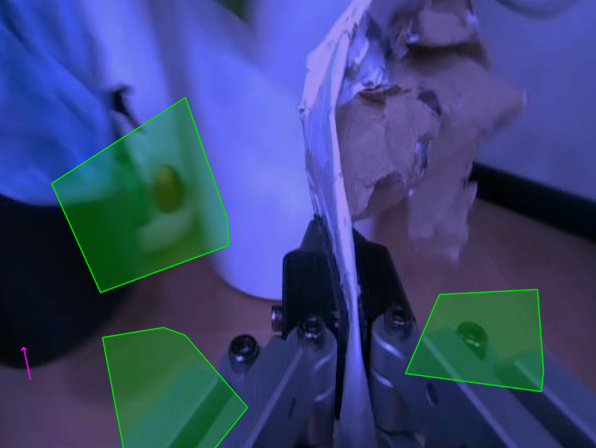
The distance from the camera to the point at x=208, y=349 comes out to 20.0in.
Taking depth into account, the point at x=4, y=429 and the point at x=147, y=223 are 14.4in apart.
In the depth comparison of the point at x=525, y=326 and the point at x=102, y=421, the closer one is the point at x=102, y=421.
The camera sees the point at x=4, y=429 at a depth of 17.2in.
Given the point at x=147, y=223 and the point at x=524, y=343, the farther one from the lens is the point at x=147, y=223.
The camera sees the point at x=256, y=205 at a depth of 19.7in.
